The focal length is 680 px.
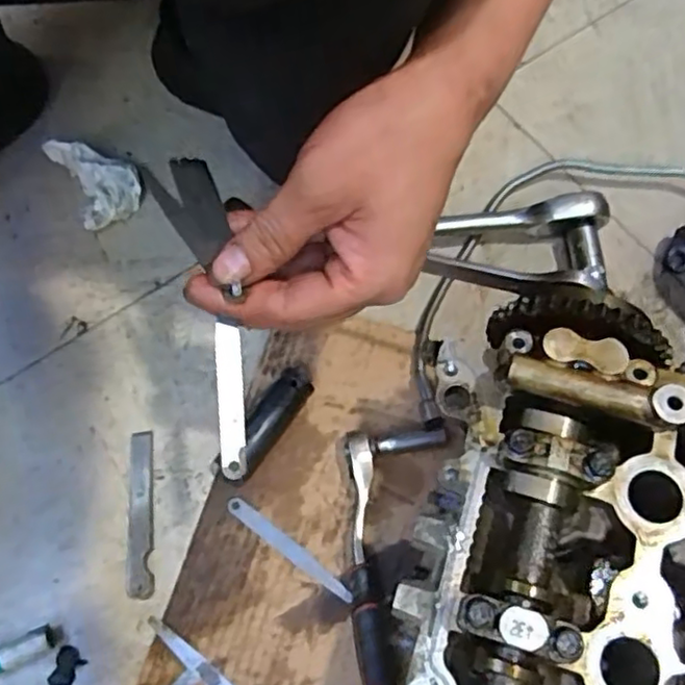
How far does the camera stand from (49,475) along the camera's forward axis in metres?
0.465

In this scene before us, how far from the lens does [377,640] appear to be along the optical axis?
15.21 inches

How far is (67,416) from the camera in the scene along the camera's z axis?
47.6 centimetres

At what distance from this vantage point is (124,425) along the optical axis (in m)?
0.471

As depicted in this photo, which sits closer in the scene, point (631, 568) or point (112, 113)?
point (631, 568)

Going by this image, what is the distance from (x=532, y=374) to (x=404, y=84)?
0.447 ft

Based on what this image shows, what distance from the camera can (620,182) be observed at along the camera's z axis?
1.709 ft

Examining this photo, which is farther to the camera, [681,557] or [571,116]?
[571,116]

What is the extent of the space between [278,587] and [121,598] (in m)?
0.098

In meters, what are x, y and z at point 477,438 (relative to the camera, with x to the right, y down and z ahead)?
(0.066, 0.047, 0.333)

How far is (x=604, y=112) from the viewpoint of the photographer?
0.552 m

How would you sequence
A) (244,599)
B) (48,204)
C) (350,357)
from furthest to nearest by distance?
1. (48,204)
2. (350,357)
3. (244,599)

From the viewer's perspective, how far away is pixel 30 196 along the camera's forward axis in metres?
0.543

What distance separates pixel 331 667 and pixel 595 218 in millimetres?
346

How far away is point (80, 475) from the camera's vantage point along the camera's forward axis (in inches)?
18.12

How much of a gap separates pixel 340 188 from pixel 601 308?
13.3cm

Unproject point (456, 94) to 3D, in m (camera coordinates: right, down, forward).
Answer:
(0.046, -0.100, 0.272)

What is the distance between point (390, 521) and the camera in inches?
17.06

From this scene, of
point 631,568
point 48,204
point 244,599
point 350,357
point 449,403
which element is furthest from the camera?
point 48,204

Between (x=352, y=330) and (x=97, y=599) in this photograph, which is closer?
(x=97, y=599)

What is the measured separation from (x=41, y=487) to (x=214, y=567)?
13.3 centimetres

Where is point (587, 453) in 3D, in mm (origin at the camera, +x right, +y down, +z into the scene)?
(109, 49, 303)

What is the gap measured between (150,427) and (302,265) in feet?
0.708
